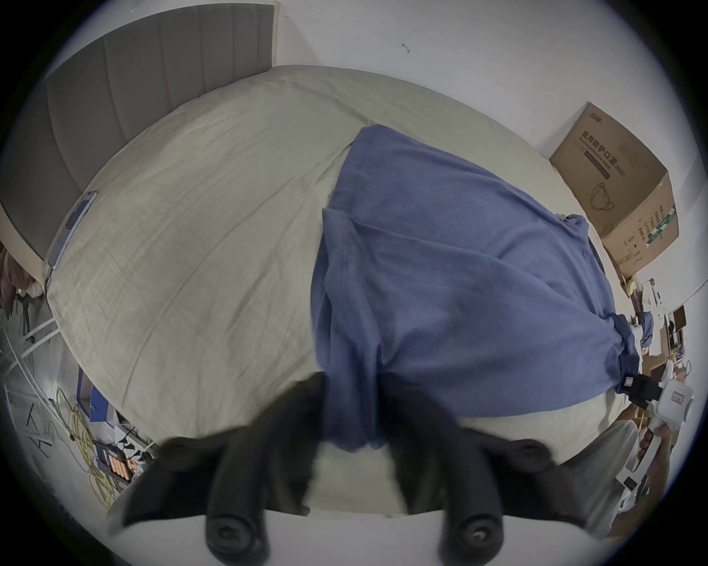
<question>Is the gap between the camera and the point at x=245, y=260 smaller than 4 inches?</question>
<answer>No.</answer>
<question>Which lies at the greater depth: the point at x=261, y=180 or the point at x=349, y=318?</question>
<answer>The point at x=261, y=180.</answer>
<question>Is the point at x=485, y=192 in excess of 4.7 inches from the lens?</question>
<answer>Yes.</answer>
